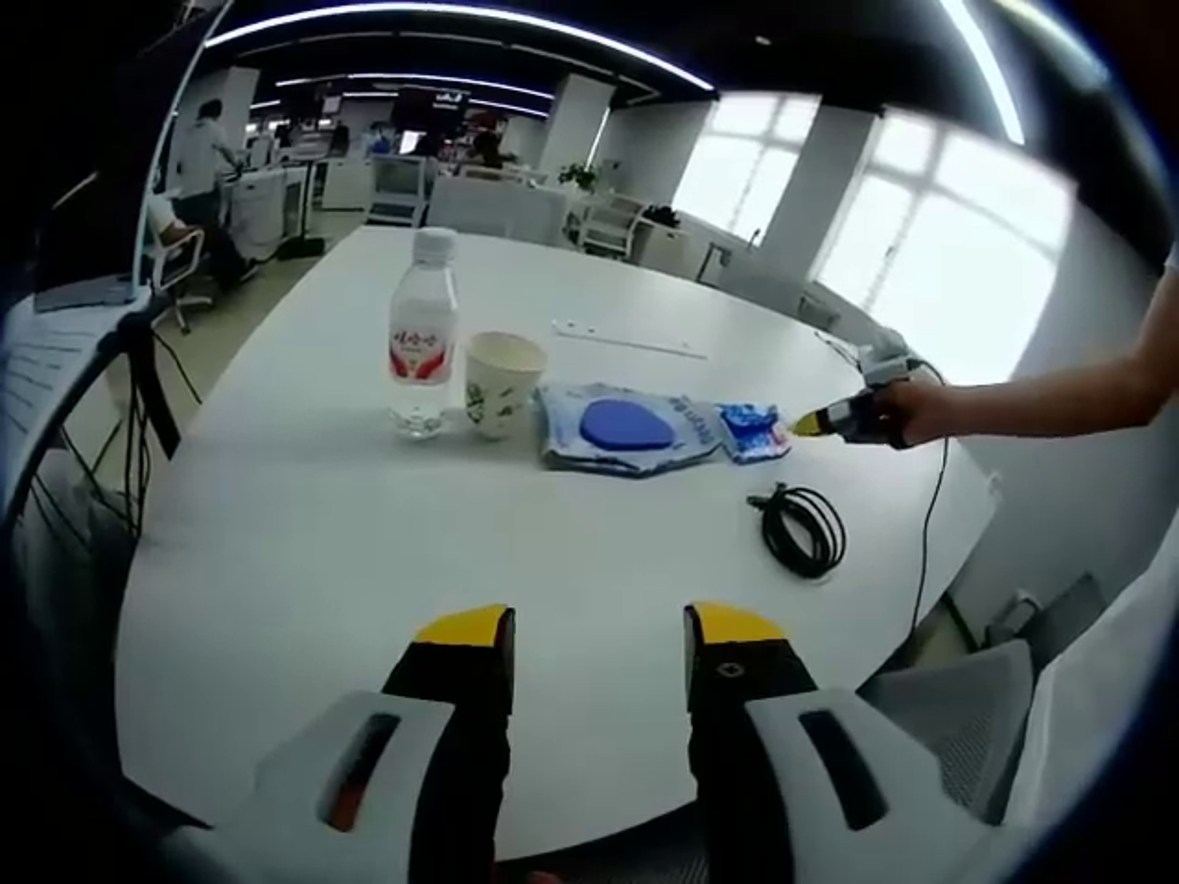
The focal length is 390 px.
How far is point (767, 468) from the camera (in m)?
0.462
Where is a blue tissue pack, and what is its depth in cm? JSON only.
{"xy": [754, 430], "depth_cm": 49.0}
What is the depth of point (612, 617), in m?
0.249
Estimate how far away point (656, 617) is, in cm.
25.8
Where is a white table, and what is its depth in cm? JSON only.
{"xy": [332, 553], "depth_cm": 20.9}
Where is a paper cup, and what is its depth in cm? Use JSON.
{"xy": [501, 382], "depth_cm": 30.7}
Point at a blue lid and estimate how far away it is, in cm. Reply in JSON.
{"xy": [623, 428], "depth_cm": 40.6}
